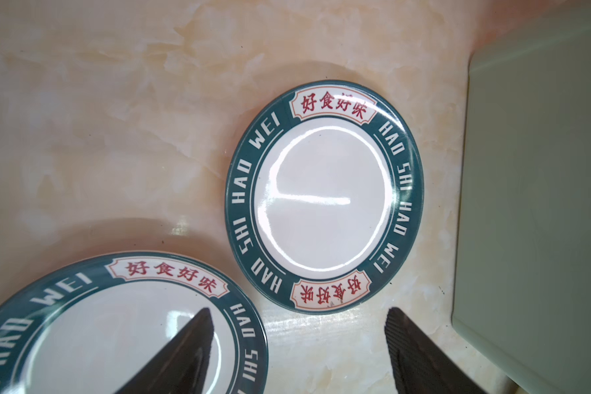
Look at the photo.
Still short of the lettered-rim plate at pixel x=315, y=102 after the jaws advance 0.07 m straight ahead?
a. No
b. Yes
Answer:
b. Yes
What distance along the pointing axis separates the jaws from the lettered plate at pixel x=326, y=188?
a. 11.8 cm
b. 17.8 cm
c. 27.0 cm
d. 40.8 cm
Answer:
a. 11.8 cm
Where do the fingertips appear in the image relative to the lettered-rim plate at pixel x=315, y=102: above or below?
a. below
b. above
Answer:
a. below
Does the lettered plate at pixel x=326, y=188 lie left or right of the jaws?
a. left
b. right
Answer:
b. right
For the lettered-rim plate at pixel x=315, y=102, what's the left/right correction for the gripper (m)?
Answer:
0.014 m right
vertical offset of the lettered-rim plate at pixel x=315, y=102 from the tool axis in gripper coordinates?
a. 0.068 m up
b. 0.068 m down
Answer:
a. 0.068 m up
